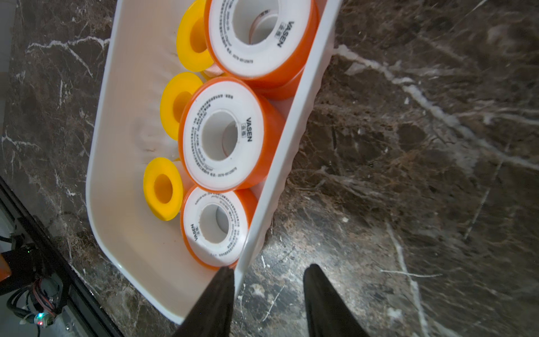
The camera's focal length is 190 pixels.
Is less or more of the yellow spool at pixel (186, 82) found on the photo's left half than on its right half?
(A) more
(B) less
(A)
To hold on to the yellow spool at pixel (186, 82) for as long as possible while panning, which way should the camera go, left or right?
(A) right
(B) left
(B)
